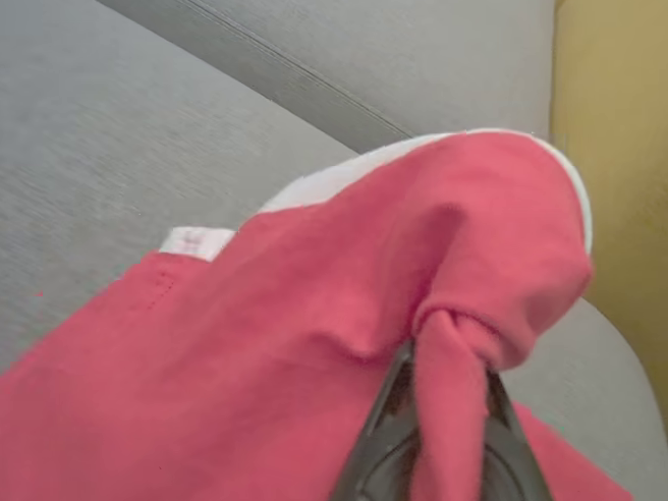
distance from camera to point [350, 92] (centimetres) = 48.1
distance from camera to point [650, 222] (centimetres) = 40.3
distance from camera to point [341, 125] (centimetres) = 47.8
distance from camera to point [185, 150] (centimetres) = 29.5
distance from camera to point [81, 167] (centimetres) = 25.4
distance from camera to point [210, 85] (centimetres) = 35.5
